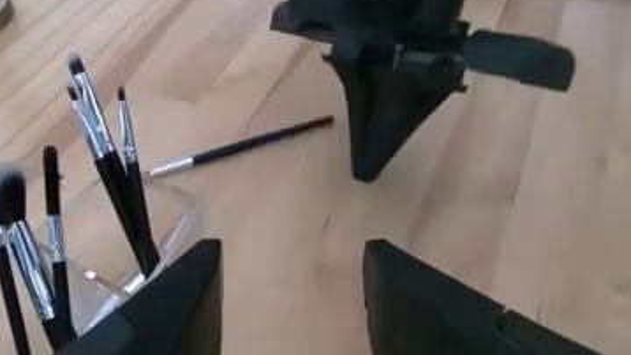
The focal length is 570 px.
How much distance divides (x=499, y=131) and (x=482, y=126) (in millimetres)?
12

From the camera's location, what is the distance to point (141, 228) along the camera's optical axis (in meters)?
0.276

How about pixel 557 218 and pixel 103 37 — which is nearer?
pixel 557 218

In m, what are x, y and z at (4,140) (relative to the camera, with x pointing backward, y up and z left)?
(-0.407, 0.028, 0.237)

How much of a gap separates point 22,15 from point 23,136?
7.28 inches

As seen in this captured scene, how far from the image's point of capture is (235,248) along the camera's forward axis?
1.121ft

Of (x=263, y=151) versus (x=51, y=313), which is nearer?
(x=51, y=313)

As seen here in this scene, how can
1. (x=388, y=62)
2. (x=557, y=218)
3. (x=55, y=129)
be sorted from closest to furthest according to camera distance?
(x=388, y=62) < (x=557, y=218) < (x=55, y=129)

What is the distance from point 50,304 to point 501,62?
0.233 metres

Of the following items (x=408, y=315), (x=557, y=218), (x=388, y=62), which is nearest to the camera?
(x=408, y=315)

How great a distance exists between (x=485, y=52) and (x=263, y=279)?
0.168m

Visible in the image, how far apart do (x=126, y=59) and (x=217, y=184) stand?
0.172 m

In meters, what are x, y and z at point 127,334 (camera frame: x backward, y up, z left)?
(-0.066, -0.019, 0.023)

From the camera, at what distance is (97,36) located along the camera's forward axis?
49.4cm

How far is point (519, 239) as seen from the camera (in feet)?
1.135

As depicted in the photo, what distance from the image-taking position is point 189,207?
1.190 ft

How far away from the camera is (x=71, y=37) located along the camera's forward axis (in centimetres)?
49.6

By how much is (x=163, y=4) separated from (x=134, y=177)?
309 mm

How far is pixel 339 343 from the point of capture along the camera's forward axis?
0.302 m

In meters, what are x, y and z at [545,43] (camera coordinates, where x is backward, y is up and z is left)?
(-0.281, 0.063, -0.106)

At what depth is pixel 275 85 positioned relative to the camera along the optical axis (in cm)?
44.2

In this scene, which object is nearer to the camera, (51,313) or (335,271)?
(51,313)

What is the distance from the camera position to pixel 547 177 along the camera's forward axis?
0.378 m
